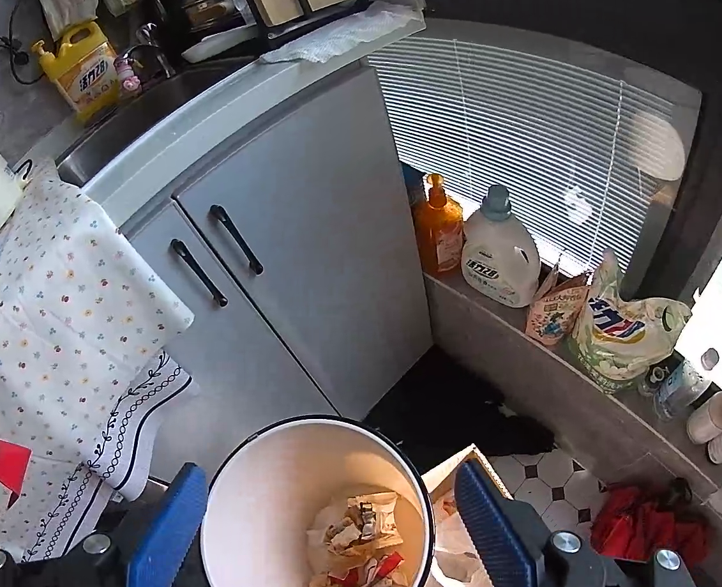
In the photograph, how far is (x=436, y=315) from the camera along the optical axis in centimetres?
97.4

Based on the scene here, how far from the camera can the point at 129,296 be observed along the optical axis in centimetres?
36.8

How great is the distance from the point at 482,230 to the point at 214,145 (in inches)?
19.25

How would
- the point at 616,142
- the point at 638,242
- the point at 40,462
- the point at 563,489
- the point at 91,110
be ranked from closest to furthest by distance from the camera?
the point at 40,462
the point at 616,142
the point at 638,242
the point at 91,110
the point at 563,489

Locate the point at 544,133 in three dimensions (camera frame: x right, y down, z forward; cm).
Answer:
(29.6, -26.7, 54.9)

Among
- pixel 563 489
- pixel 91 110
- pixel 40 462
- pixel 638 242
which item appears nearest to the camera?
pixel 40 462

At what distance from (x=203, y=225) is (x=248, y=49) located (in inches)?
10.93

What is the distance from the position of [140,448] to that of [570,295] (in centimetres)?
72.5

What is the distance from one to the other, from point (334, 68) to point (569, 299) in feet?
1.70

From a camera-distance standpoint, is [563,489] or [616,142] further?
[563,489]

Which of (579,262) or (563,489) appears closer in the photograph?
(579,262)

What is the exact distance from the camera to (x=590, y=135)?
48.4 centimetres

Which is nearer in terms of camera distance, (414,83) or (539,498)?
(414,83)

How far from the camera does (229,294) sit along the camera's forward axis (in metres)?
0.51

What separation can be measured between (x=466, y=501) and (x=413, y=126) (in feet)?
2.55

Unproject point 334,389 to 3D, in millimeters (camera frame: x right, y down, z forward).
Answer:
(-56, 209, 835)

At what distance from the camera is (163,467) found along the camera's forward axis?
1.821 feet

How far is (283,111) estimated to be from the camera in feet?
1.46

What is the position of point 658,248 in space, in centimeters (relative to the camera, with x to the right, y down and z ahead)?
(47.7, -9.6, 49.5)

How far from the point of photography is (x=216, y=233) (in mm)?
455

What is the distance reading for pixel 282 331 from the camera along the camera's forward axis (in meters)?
0.63

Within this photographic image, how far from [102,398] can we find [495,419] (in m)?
0.93

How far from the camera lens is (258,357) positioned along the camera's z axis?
0.61 metres
